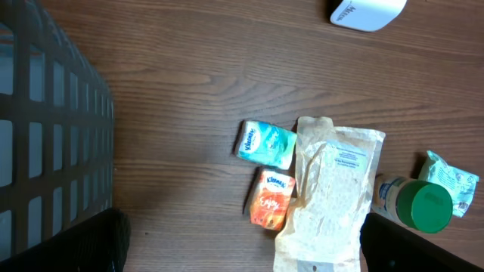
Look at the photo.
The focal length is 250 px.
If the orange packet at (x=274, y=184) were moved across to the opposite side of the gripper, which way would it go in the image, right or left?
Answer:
left
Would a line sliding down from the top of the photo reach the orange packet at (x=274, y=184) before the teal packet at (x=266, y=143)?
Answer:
no
